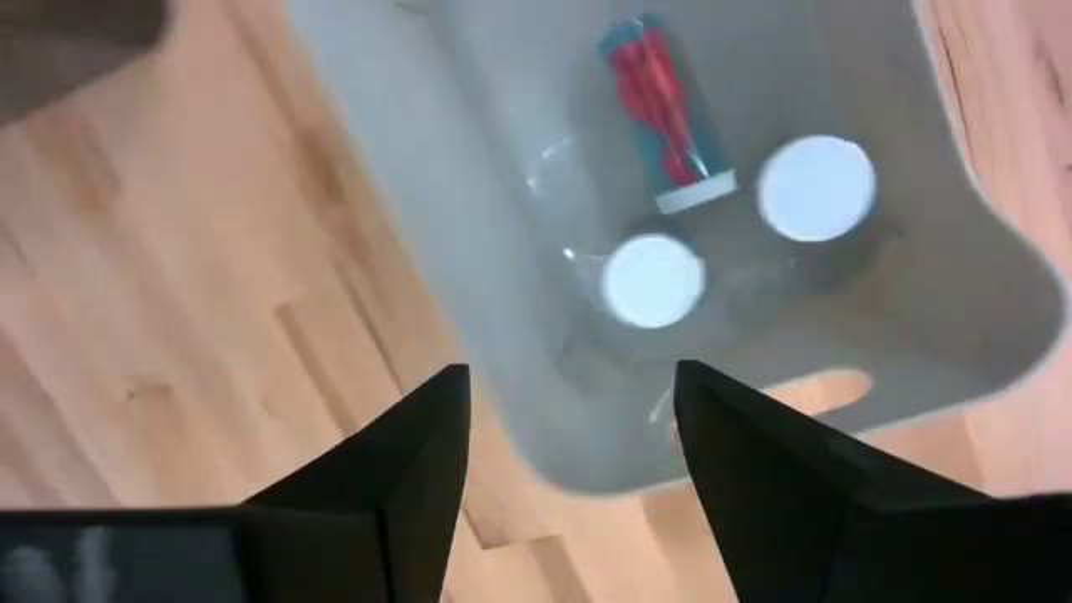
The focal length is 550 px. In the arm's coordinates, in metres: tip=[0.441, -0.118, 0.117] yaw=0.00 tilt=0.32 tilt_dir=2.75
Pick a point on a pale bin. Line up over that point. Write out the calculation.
Pale bin: at (419, 200)
Spot straight below the gripper: (621, 324)
Gap right in the image ≈ -0.060 m
Gap up in the image ≈ 0.034 m
Image right, in the arm's axes = (cos(yaw), sin(yaw)) = (cos(0.00), sin(0.00)) = (1.000, 0.000)
Image up, in the arm's axes = (-sin(yaw), cos(yaw)) = (0.000, 1.000)
Move = gap right × image right + gap up × image up = -0.060 × (1.000, 0.000) + 0.034 × (0.000, 1.000) = (-0.060, 0.034) m
Target = tip + move = (0.441, -0.118) + (-0.060, 0.034) = (0.381, -0.084) m
Length of the move = √((-0.060)² + 0.034²) = 0.069 m
Already lined up (within 0.02 m)? 0.069 ≥ 0.02, so no
